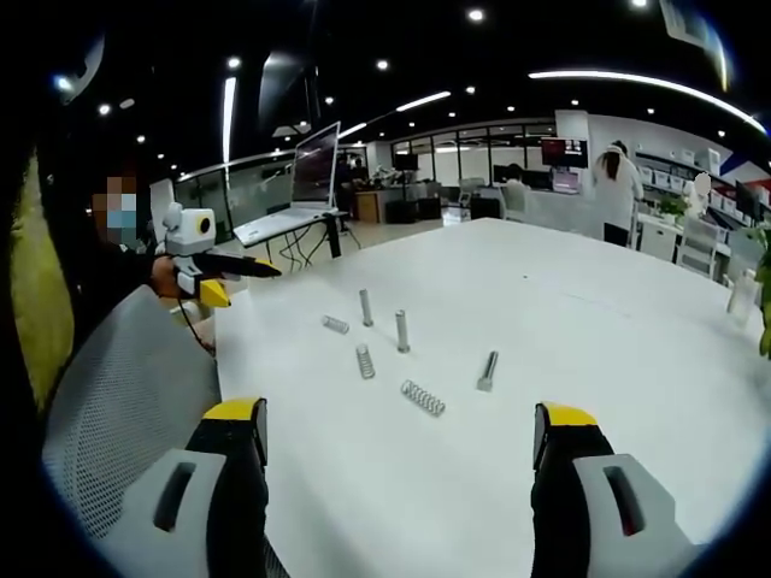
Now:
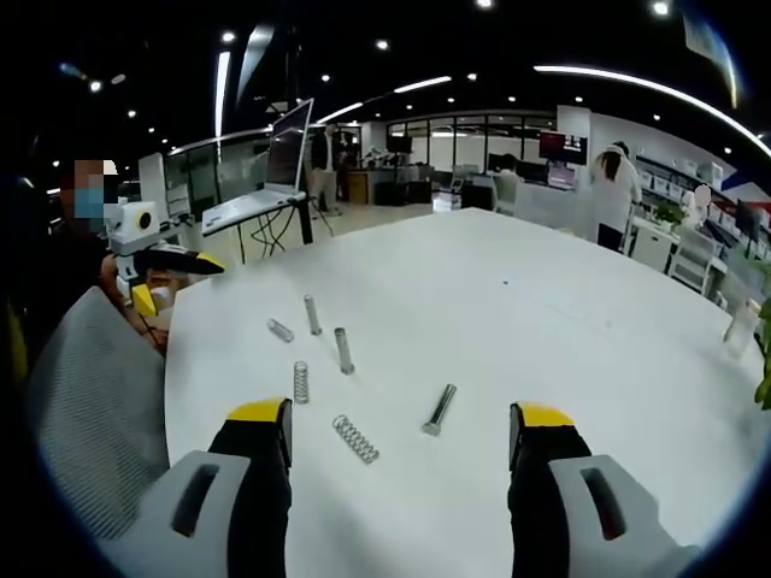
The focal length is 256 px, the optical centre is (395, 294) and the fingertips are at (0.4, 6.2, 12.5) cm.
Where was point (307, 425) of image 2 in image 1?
[377, 393]
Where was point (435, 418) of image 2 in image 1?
[486, 376]
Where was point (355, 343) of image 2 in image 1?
[406, 329]
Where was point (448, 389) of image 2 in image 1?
[493, 356]
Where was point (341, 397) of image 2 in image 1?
[402, 370]
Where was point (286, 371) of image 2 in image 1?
[347, 355]
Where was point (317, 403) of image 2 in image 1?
[382, 376]
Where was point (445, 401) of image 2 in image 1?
[491, 363]
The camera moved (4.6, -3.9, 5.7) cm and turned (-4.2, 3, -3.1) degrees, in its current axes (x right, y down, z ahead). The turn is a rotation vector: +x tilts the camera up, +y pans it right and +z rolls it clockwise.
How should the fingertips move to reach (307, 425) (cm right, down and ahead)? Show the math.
Match in image 1: (377, 393)
Lens distortion: too large to triangulate
Estimated depth ≈ 21.4 cm
Right of the camera ≈ -8.5 cm
Down from the camera ≈ 12.7 cm
Offset = (right, down, depth) − fingertips = (-8.5, 12.7, 21.4) − (0.4, 6.2, 12.5) = (-8.9, 6.5, 8.9) cm
Would closing now pinch that exact spot? no
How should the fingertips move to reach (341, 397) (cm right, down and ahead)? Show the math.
Match in image 1: (402, 370)
Lens distortion: too large to triangulate
Estimated depth ≈ 24.6 cm
Right of the camera ≈ -5.6 cm
Down from the camera ≈ 10.8 cm
Offset = (right, down, depth) − fingertips = (-5.6, 10.8, 24.6) − (0.4, 6.2, 12.5) = (-6.0, 4.6, 12.1) cm
Would closing now pinch that exact spot? no
